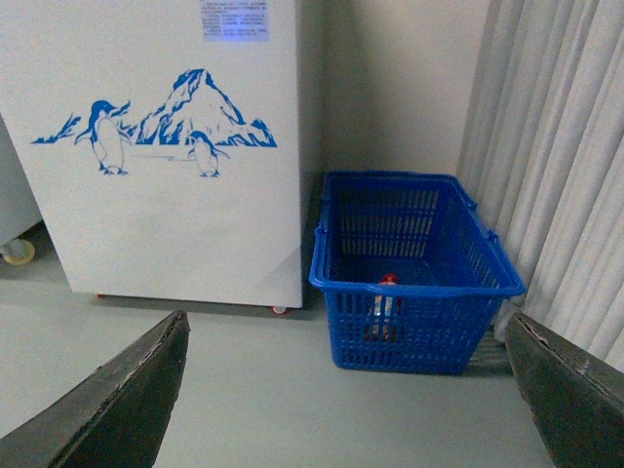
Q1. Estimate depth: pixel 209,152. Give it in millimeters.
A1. Around 663mm

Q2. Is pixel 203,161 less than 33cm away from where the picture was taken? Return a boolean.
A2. False

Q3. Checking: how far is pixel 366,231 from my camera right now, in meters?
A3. Around 0.999m

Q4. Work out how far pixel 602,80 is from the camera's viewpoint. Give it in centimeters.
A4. Around 49.5cm

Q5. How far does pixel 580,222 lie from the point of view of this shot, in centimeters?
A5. Around 56.0cm

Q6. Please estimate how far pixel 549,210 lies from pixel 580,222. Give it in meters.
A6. Around 0.076m

